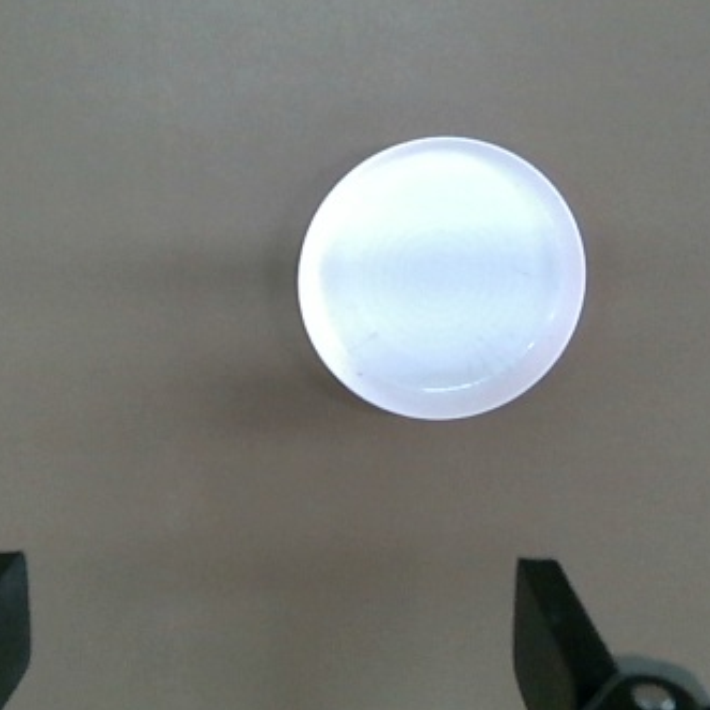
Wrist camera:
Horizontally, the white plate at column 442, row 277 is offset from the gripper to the right.
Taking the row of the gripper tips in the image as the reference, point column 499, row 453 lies above it.
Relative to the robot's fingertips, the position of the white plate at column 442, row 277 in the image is higher.
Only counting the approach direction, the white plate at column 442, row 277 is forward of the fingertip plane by 388 mm.
